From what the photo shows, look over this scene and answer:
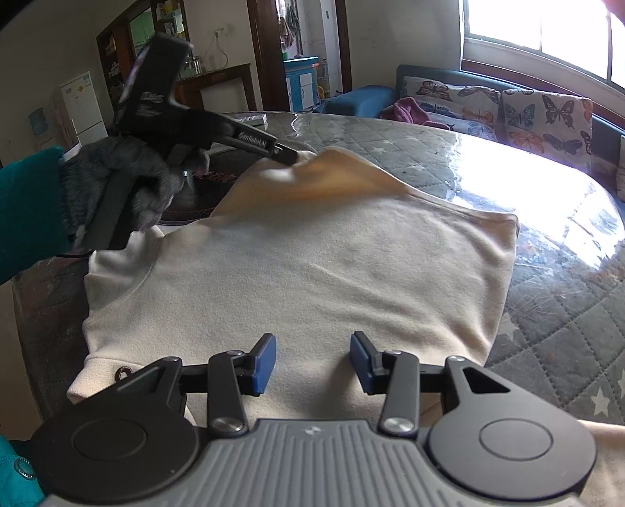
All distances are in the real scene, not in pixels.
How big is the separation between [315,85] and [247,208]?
362.3 cm

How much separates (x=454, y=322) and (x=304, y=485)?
0.515 feet

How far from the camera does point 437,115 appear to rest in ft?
4.315

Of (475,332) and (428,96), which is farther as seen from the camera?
(428,96)

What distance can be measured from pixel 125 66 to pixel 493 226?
15.606ft

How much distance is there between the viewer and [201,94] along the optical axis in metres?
2.234

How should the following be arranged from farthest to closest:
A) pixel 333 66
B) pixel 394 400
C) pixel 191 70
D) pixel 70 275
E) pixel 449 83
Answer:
pixel 333 66 > pixel 191 70 > pixel 449 83 > pixel 70 275 > pixel 394 400

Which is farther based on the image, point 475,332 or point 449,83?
point 449,83

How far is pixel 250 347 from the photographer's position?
0.569ft

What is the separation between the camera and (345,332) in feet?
0.575

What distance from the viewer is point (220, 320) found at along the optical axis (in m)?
0.192

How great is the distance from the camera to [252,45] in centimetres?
187.8

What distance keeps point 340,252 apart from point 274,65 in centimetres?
262.7

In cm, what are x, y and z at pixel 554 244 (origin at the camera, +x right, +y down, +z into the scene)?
(24.7, -2.7, 21.8)

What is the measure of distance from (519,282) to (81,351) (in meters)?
0.371

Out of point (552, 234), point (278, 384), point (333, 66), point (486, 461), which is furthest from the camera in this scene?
point (333, 66)

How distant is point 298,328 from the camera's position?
0.594 feet

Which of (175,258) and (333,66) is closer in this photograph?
(175,258)

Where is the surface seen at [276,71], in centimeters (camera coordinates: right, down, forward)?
(-32.1, -179.3, 214.4)

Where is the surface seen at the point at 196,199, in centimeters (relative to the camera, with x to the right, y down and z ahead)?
(-15.1, -9.2, 34.9)

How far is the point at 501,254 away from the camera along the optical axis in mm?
200

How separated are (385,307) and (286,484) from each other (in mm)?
155

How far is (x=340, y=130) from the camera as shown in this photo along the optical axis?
483 millimetres
